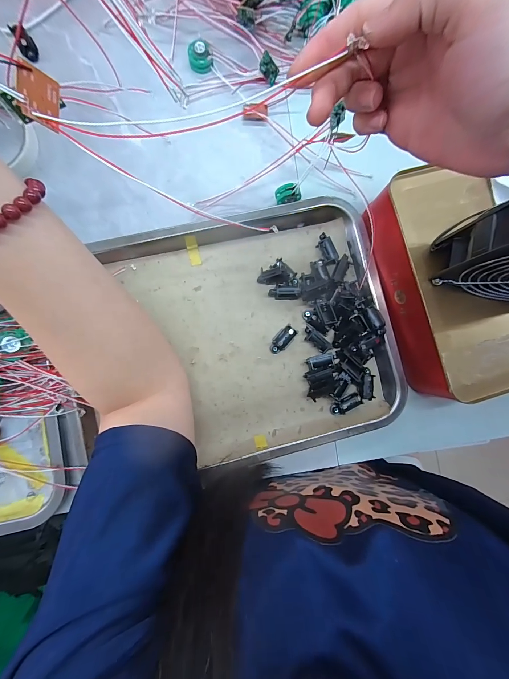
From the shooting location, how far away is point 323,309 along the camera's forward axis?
1.039ft

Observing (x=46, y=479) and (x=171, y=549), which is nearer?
(x=171, y=549)

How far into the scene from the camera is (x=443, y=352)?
28.2 cm

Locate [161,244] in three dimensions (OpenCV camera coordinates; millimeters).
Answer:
(-103, -105, 318)

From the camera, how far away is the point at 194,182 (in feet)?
1.096

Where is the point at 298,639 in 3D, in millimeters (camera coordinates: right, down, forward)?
(23, 156, 150)

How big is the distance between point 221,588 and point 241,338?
216mm

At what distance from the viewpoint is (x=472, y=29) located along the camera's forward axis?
0.373ft

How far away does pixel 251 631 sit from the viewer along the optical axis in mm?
153

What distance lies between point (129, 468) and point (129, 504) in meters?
0.023

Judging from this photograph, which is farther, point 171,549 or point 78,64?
point 78,64

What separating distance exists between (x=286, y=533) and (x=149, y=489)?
100 millimetres

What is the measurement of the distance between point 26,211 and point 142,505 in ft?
0.635

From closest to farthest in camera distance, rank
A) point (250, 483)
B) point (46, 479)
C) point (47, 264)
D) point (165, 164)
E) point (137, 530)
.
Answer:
point (47, 264), point (137, 530), point (250, 483), point (46, 479), point (165, 164)

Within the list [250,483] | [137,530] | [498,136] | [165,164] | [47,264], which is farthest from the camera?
[165,164]

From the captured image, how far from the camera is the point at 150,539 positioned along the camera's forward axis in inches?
7.45

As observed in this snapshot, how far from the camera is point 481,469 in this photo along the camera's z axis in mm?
1351

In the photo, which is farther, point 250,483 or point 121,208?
point 121,208

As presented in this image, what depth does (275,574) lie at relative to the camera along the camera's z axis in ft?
0.567

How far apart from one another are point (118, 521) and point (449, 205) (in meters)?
0.397

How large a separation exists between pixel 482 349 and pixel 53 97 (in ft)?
1.256

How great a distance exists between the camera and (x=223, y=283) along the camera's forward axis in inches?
12.95

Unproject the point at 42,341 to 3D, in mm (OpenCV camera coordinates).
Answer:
(-146, 1, 199)
